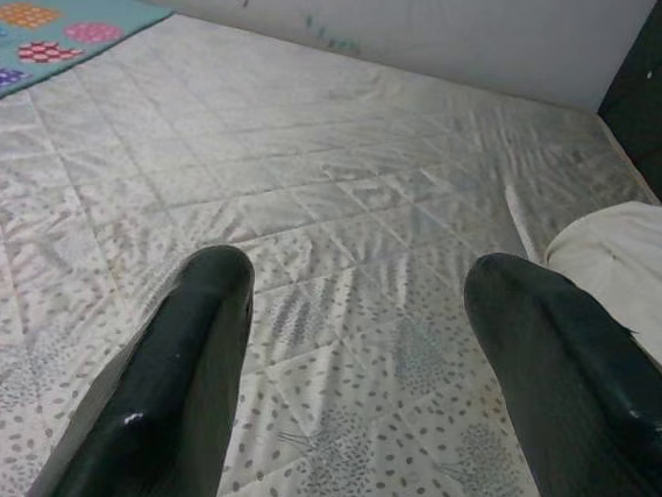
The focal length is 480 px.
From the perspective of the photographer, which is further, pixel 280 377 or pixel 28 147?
pixel 28 147

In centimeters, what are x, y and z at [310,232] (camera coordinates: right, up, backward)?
(-3.0, 2.4, -68.7)

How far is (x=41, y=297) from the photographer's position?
1.703 ft

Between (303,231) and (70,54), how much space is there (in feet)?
2.379

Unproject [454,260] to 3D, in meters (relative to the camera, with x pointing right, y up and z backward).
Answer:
(0.183, -0.017, -0.701)

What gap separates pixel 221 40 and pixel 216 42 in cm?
2.9

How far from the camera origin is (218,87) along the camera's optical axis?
1.009 m

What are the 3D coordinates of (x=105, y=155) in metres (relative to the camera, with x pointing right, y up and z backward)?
(-0.356, 0.147, -0.748)

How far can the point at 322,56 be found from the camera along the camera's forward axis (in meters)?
1.279

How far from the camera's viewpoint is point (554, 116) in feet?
3.987

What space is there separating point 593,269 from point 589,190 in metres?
0.426

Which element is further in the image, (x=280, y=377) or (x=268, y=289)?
(x=268, y=289)

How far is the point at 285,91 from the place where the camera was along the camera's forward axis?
1061 millimetres

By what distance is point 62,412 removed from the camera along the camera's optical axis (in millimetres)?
425

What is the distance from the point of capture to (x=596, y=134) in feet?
3.832

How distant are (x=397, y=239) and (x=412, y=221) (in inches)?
2.34

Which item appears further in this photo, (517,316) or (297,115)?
(297,115)

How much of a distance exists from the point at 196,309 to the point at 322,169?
769 millimetres

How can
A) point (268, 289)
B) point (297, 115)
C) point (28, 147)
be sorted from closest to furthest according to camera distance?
point (268, 289)
point (28, 147)
point (297, 115)

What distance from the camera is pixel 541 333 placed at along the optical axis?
7.5cm

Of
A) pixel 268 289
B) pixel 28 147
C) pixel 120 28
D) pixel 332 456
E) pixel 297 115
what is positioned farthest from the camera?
pixel 120 28

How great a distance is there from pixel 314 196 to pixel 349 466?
0.433m

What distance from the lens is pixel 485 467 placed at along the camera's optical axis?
462 mm
